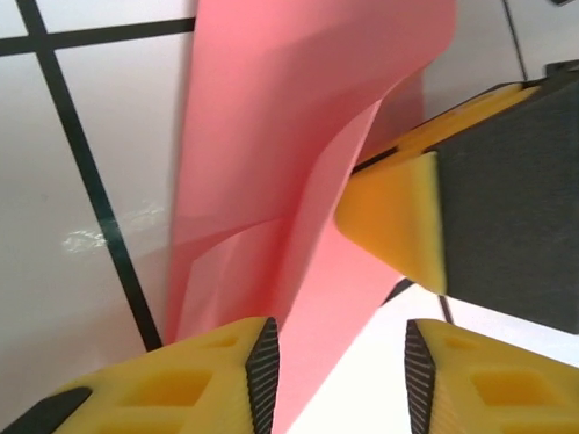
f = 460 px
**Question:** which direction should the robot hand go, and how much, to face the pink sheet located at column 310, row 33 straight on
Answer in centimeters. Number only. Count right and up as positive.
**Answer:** (-1.0, 4.6)

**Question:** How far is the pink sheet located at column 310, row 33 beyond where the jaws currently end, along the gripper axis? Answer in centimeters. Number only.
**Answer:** 8.7

